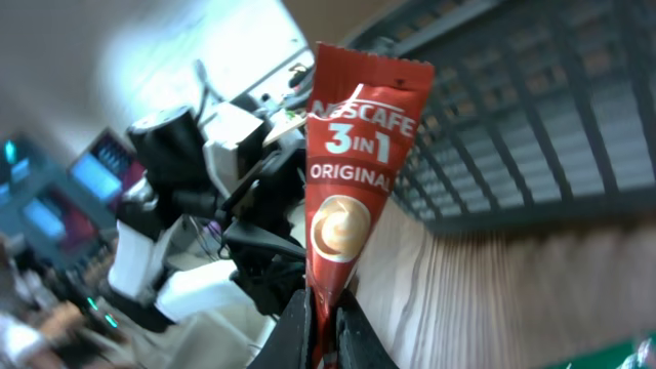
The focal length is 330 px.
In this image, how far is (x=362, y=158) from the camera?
3.47 inches

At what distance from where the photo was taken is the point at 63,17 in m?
2.469

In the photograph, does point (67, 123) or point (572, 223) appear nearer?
point (572, 223)

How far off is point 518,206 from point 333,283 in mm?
367

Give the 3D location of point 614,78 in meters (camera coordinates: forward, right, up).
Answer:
(0.256, 0.225, 0.081)

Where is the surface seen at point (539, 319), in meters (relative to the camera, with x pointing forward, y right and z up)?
(0.316, 0.206, -0.131)

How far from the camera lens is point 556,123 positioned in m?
0.296

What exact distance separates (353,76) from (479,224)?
395 millimetres

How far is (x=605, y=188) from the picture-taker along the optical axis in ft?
1.068

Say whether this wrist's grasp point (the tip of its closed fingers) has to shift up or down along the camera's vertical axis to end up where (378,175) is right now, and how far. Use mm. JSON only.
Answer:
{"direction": "up", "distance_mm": 37}

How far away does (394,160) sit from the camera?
0.090 m

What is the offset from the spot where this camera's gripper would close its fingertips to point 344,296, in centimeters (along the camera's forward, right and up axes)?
(-1.1, 0.5, 0.6)

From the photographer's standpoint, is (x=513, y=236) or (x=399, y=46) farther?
(x=513, y=236)

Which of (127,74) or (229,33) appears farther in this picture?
(127,74)

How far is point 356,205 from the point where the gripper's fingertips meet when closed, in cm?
3.1

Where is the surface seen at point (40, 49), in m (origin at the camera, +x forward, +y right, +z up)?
(2.579, -2.227, 1.046)

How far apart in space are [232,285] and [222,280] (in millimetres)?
16

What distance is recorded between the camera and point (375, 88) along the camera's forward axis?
91 millimetres

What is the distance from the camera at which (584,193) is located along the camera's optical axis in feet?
1.109

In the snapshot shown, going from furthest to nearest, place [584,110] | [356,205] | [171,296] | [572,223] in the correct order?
[171,296], [572,223], [584,110], [356,205]

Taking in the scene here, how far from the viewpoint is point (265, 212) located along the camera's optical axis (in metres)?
0.311

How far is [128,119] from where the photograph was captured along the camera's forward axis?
2.799 meters

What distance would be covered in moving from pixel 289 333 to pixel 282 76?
2.524 meters

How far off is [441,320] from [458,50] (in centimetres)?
28.5

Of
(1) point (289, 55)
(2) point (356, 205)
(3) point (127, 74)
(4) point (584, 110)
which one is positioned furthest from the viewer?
(3) point (127, 74)

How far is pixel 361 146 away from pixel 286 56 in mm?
2543

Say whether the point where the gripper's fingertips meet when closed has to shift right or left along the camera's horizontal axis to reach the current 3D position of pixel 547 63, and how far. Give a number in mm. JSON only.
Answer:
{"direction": "right", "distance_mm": 179}
